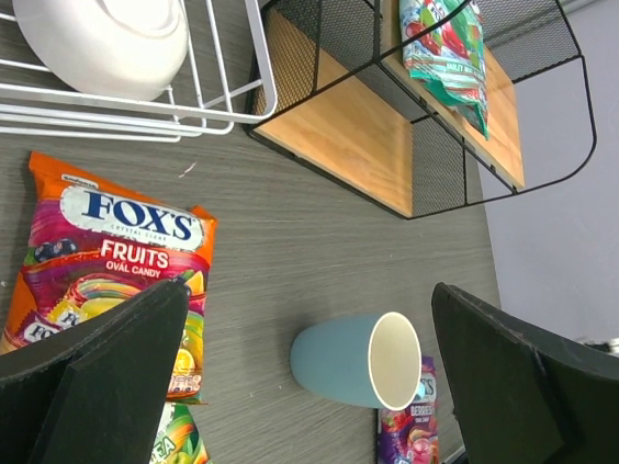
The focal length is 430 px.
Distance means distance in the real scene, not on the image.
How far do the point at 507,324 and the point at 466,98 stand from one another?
0.949 ft

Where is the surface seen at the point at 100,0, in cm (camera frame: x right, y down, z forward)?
(-12.3, -13.7, 25.4)

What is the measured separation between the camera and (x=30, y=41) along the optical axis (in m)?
0.264

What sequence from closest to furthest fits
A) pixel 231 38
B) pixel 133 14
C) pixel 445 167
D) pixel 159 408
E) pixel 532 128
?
pixel 159 408 → pixel 133 14 → pixel 231 38 → pixel 445 167 → pixel 532 128

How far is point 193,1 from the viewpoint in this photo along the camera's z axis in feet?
1.323

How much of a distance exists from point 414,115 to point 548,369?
0.610 metres

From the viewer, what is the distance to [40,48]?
0.867ft

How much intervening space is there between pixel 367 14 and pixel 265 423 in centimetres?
42.8

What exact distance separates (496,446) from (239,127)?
0.373 m

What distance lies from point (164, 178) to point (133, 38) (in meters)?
0.113

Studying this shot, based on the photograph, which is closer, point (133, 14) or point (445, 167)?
point (133, 14)

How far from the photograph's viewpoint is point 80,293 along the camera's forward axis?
25.5cm

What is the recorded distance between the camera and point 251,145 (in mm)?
427

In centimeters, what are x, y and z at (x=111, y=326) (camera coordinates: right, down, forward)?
(-4.5, 2.1, 9.8)

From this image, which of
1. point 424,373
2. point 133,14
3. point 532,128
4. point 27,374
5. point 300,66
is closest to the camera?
point 27,374

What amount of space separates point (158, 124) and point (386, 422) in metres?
0.388

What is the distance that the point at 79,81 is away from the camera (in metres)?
0.277

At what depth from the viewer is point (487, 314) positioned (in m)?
0.106

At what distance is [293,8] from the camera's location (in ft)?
1.493

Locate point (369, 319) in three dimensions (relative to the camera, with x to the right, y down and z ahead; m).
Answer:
(0.051, 0.074, 0.363)

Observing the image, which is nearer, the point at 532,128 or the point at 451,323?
the point at 451,323

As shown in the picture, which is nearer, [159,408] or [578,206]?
[159,408]

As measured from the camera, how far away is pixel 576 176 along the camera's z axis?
2.542 ft
